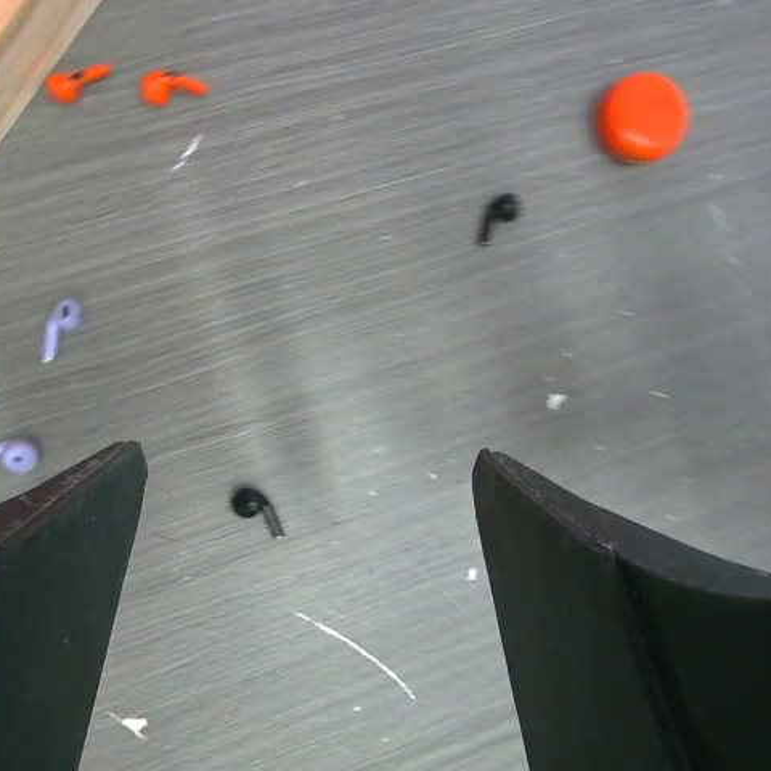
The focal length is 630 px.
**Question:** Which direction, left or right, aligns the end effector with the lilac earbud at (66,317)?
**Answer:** left

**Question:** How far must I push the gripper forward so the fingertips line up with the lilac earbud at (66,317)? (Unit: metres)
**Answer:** 0.142

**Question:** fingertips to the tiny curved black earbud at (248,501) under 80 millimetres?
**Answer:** no

